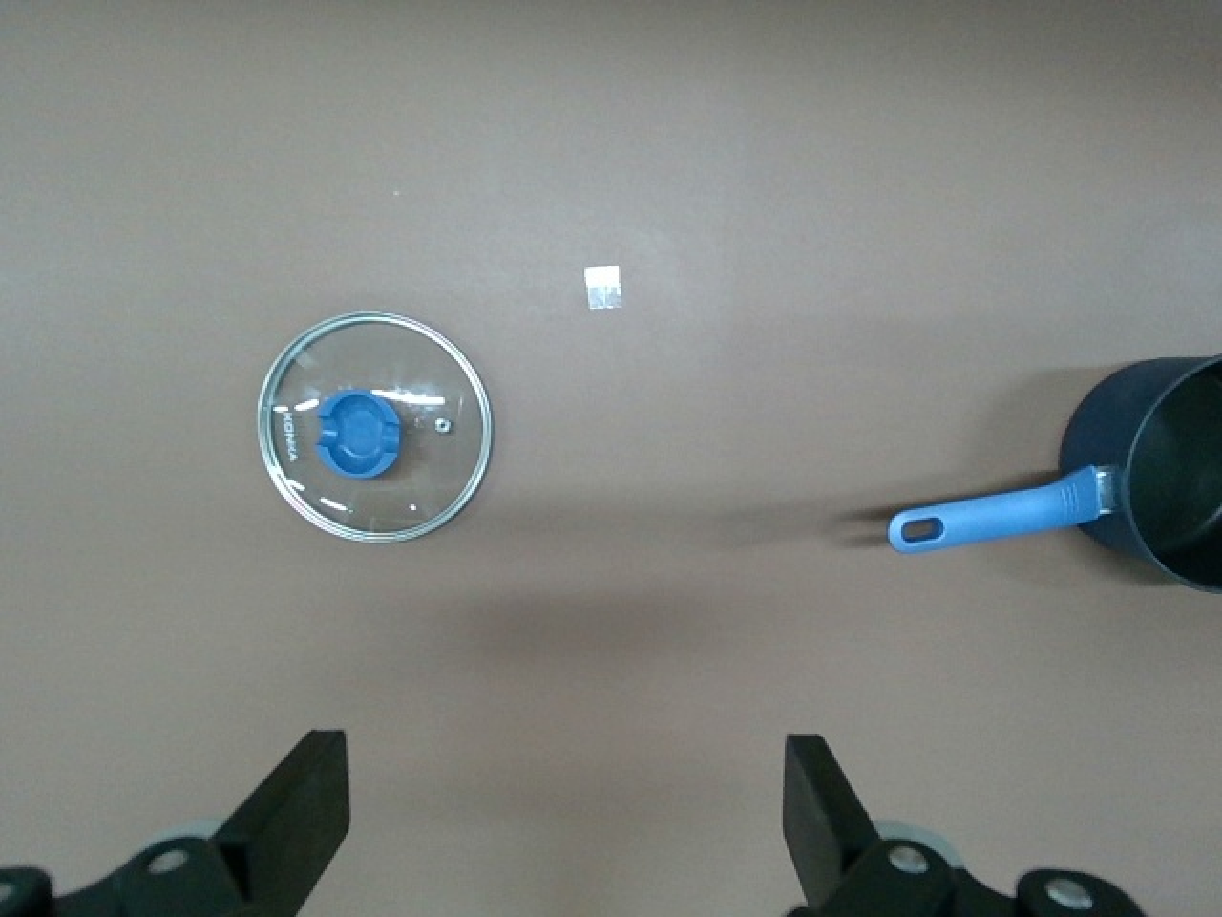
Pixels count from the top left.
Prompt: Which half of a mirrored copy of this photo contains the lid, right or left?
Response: Right.

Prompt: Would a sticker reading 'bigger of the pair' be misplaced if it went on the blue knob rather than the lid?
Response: Yes.

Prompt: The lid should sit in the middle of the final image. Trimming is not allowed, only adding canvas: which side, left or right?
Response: Left.

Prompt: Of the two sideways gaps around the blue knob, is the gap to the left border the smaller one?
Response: Yes.

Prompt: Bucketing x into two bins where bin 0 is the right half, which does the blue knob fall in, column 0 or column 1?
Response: Column 1.

